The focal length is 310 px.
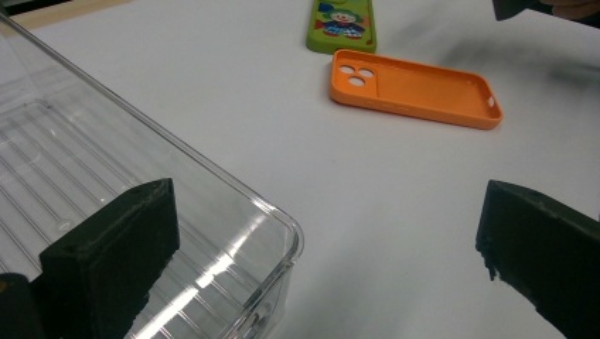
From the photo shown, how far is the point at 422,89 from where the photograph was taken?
29.4 centimetres

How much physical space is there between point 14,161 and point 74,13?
276mm

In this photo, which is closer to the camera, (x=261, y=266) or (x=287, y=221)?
(x=287, y=221)

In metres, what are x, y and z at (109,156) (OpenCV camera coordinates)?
(-0.130, -0.009, 0.209)

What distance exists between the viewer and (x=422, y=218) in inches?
7.88

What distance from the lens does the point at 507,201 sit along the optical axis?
0.08 meters

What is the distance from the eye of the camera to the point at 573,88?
330mm

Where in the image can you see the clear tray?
[234,270]

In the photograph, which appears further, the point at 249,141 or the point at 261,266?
the point at 249,141

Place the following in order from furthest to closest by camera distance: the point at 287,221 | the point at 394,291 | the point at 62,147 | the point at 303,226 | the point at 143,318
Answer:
the point at 62,147 > the point at 303,226 > the point at 394,291 > the point at 143,318 > the point at 287,221

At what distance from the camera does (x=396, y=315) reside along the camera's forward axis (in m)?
0.16

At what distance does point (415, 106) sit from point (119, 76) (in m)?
0.26

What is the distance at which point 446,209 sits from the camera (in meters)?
0.21

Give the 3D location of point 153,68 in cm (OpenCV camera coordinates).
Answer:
(-13.4, -9.3, 28.0)

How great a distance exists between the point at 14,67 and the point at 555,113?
0.45 meters

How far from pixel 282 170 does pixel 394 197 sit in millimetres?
79

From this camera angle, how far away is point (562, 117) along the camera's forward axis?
291 mm

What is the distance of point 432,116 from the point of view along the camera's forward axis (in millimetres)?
264
